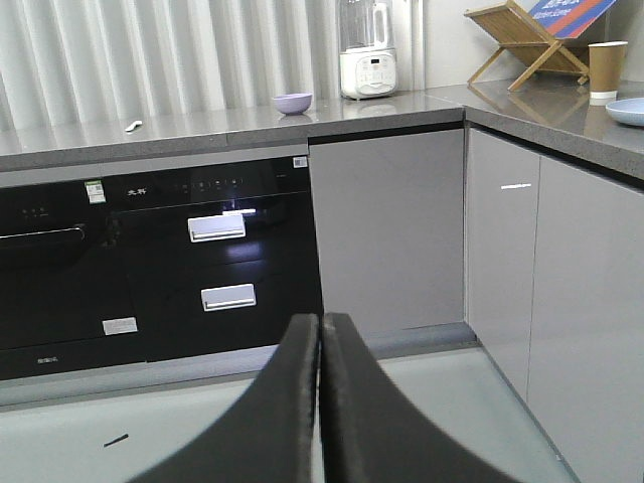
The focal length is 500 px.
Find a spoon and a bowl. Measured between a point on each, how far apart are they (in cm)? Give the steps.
Spoon: pixel (132, 125), depth ≈ 169.4 cm
Bowl: pixel (293, 101), depth ≈ 158.3 cm
Offset across the image ≈ 55.0 cm
Depth offset = 169.4 − 158.3 = 11.1 cm
Total distance = √(offset across the image² + depth offset²) = √(55.0² + 11.1²) = 56.1 cm
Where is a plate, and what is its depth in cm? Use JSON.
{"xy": [626, 112], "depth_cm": 92.3}
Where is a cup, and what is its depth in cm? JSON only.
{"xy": [606, 68], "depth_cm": 118.1}
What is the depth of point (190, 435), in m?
1.475
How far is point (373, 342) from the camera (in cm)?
171.5
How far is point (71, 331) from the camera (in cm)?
158.6
